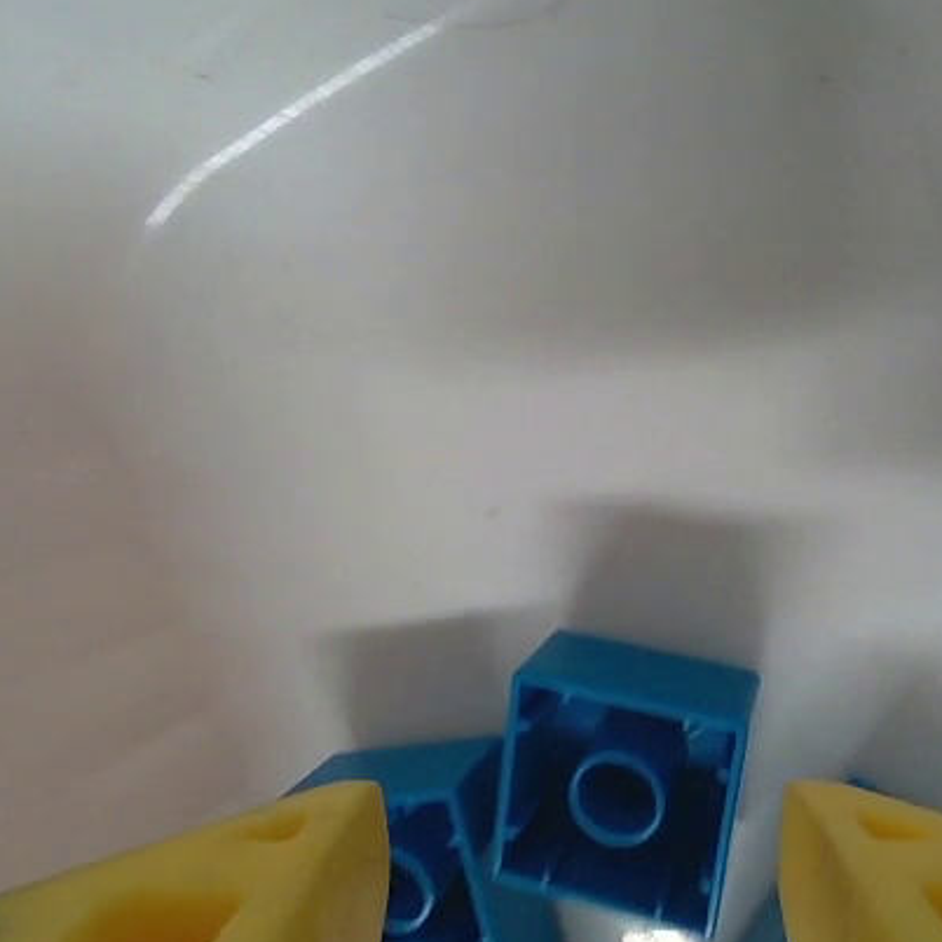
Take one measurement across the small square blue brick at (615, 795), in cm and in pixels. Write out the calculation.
Actual size ~ 3.6 cm
Edge pixels: (596, 903), (643, 647)
Size in pixels = sqrt((643 - 596)**2 + (903 - 647)**2) = 260 px
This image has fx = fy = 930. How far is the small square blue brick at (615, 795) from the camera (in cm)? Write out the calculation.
Distance = focal length * actual size / size in pixels = 930 * 3.6 / 260 = 12.9 cm
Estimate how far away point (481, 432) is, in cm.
14.4
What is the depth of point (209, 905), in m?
0.07
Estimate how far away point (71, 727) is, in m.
0.14
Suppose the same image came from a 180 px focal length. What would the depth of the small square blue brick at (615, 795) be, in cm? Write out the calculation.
Distance = focal length * actual size / size in pixels = 180 * 3.6 / 260 = 2.5 cm
